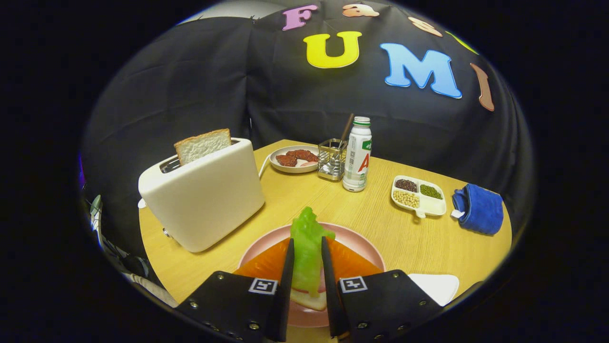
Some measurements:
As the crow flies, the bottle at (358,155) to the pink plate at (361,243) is 21.6cm.
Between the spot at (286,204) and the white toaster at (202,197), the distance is 20.6cm.
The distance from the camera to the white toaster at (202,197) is 20.4cm.
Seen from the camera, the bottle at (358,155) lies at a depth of 34.0cm.
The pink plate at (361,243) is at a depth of 22.5cm.
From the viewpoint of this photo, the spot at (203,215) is 21.4cm away.
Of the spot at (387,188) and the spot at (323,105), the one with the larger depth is the spot at (323,105).
